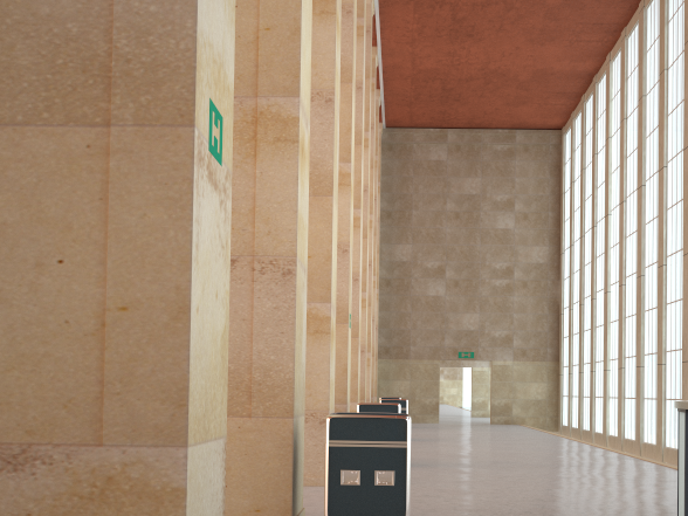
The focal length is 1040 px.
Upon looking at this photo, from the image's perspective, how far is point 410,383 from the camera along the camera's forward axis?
197 ft

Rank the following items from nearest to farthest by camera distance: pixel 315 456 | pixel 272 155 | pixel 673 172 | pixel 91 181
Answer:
pixel 91 181 → pixel 272 155 → pixel 315 456 → pixel 673 172

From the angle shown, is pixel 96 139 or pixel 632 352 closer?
pixel 96 139

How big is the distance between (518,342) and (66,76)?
54697 millimetres

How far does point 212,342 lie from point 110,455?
1200mm

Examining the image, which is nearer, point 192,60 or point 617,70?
point 192,60

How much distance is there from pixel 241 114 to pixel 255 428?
4.06m

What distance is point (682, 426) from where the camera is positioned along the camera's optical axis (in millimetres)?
11542

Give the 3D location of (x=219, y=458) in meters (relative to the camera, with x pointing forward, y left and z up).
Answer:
(7.71, 0.94, -1.50)

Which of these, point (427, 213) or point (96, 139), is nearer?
point (96, 139)

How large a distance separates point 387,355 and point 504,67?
18590mm

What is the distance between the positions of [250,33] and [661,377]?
26368 mm

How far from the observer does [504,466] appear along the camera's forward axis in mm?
25414

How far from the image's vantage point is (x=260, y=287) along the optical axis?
13.3 metres

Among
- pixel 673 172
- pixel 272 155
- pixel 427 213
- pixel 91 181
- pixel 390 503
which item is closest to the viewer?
pixel 91 181

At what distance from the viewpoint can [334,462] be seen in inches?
495

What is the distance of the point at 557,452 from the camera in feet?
105

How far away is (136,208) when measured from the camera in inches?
267

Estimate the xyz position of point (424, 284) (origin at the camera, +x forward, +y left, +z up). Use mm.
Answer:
(60703, -4704, -1592)

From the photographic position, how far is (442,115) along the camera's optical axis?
193 ft

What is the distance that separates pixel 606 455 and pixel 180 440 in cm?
2587

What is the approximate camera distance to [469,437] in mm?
41986

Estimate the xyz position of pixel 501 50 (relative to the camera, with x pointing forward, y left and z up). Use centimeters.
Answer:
(4782, -716, 934)
